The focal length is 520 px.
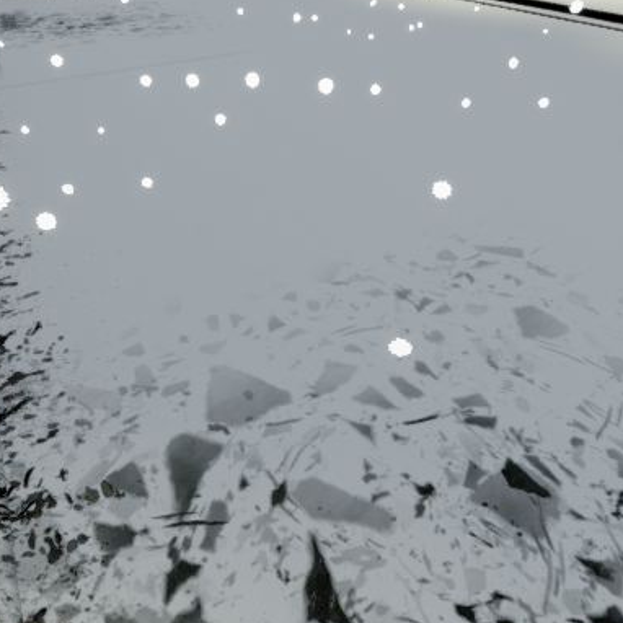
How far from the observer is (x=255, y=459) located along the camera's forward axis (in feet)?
11.0

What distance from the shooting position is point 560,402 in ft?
12.1

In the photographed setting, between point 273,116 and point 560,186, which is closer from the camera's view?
point 560,186

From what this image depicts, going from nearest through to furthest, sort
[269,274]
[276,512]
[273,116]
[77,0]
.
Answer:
[276,512]
[269,274]
[273,116]
[77,0]

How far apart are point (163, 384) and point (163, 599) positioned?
1.60 m

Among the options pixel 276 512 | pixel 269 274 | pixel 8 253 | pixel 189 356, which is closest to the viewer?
pixel 276 512

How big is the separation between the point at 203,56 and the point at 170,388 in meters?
10.3

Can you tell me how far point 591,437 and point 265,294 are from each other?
2841mm

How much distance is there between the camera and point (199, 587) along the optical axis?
8.97ft

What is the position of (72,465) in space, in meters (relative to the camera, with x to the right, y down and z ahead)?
(-1.54, 1.00, 3.36)

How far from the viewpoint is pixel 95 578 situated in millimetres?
2801

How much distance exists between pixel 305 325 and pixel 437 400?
4.25 feet

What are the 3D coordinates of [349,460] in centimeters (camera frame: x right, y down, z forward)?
(25, 97, 334)

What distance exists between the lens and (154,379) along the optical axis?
3.96 meters

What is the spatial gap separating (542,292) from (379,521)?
2763 mm

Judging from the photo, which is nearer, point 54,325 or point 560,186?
point 54,325

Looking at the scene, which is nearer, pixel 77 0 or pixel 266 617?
pixel 266 617

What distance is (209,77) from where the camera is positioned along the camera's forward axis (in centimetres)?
1058

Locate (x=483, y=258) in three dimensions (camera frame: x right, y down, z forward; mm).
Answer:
(1704, -516, 5162)

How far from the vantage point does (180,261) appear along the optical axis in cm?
527

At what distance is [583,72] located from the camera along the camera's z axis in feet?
33.8

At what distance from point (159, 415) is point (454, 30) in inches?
533

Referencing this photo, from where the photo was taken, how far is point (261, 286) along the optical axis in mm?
4891
